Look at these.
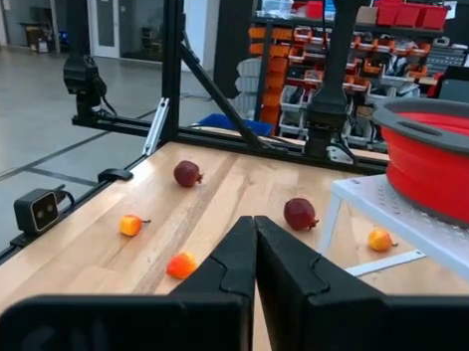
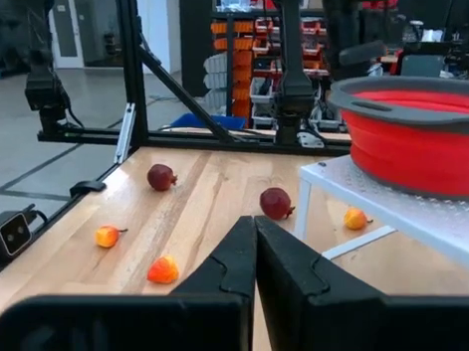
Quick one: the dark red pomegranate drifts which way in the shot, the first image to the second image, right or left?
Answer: left
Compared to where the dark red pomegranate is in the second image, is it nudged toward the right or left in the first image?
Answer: right
